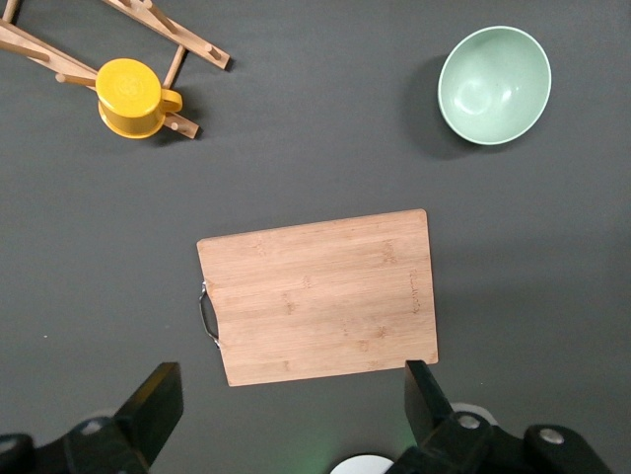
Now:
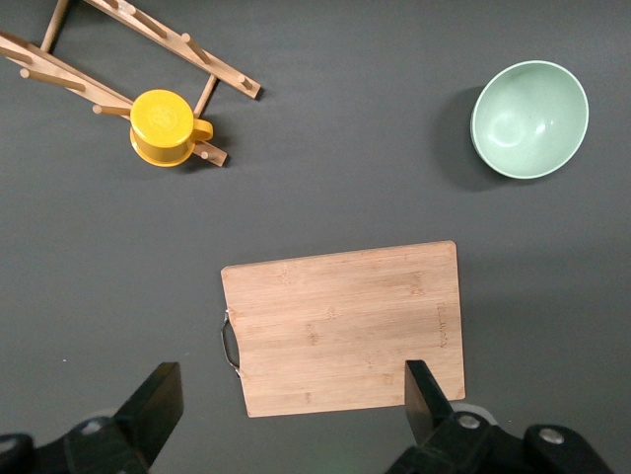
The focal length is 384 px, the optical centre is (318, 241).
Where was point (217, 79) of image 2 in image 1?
[186, 50]
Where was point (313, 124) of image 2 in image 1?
[283, 95]
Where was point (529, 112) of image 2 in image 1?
[496, 79]
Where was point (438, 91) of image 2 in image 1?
[406, 59]
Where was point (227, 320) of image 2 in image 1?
[204, 292]
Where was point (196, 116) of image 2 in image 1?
[166, 87]
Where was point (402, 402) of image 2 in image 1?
[378, 369]
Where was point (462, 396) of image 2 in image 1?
[436, 360]
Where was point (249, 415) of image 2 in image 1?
[230, 384]
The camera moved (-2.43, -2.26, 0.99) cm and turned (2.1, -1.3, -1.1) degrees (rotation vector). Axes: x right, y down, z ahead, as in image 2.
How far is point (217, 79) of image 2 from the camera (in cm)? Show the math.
Match in image 1: (186, 50)
Lens distortion: small
With the camera's turn undone = (186, 50) rotated by (-2.1, 1.3, 1.1) degrees = (201, 66)
Parallax in x = 201 - 217 = -16 px
Pixels from centre = 201 - 318 = -117 px
Depth = (focal length * move right - pixels from centre * move ahead) / parallax = (384 * (-2.43) - (-117) * 0.99) / (-16) = (-933.12 - (-115.83)) / (-16) = -817.29 / (-16) = 51.1 cm
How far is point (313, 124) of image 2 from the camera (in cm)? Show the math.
Match in image 1: (283, 95)
Lens distortion: small
With the camera's turn undone = (283, 95) rotated by (-2.1, 1.3, 1.1) degrees = (295, 111)
Parallax in x = 295 - 313 = -18 px
Pixels from centre = 295 - 318 = -23 px
Depth = (focal length * move right - pixels from centre * move ahead) / parallax = (384 * (-2.43) - (-23) * 0.99) / (-18) = (-933.12 - (-22.77)) / (-18) = -910.35 / (-18) = 50.6 cm
